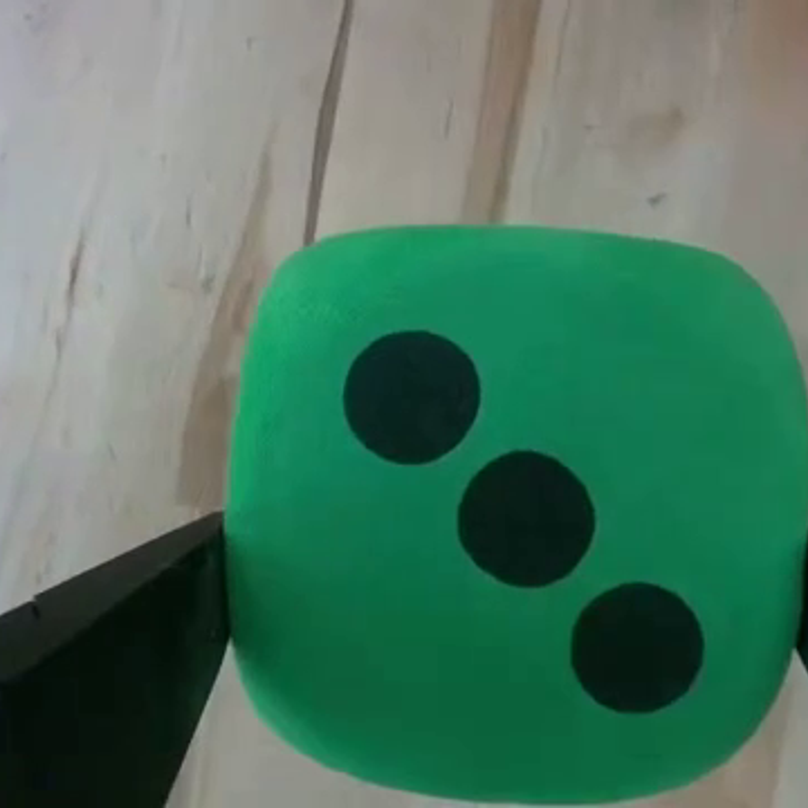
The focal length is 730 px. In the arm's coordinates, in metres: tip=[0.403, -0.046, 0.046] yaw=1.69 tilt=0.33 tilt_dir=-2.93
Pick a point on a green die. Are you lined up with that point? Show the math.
Green die: pixel (517, 517)
Going straight down, the gripper lands at: (511, 537)
Offset right in the picture ≈ 0.000 m
Offset up in the picture ≈ 0.006 m
Picture right, in the arm's axes = (cos(yaw), sin(yaw)) = (cos(1.69), sin(1.69)) = (-0.119, 0.993)
Picture up, in the arm's axes = (-sin(yaw), cos(yaw)) = (-0.993, -0.119)
Move = offset right × picture right + offset up × picture up = 0.000 × (-0.119, 0.993) + 0.006 × (-0.993, -0.119) = (-0.006, -0.001) m
Goal = tip + move = (0.403, -0.046) + (-0.006, -0.001) = (0.397, -0.047) m
Length of the move = √((-0.006)² + (-0.001)²) = 0.006 m
Lined up (within 0.02 m)? 0.006 < 0.02, so yes
